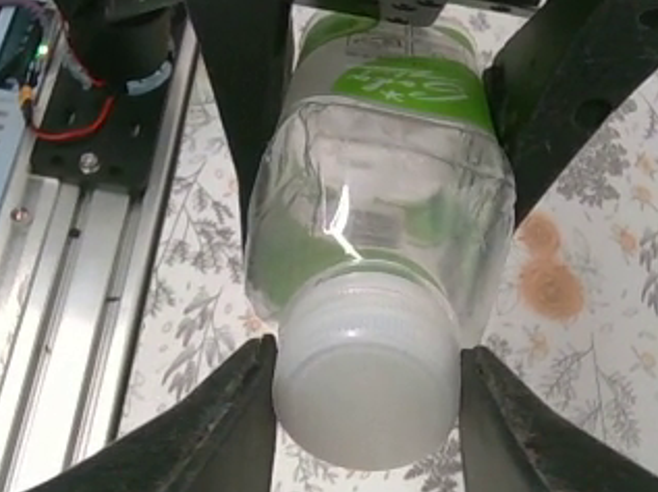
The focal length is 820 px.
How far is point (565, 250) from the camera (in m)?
0.564
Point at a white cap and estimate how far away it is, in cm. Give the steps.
Location: (368, 339)
Opposite edges: (367, 272), (367, 470)
Size in pixels = 470 - 272 = 198 px
Real size ≈ 3.4 cm
Depth = focal length * real size / size in pixels = 820 * 3.4 / 198 = 14.1 cm
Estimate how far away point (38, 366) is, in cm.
44.5
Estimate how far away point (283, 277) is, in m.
0.171
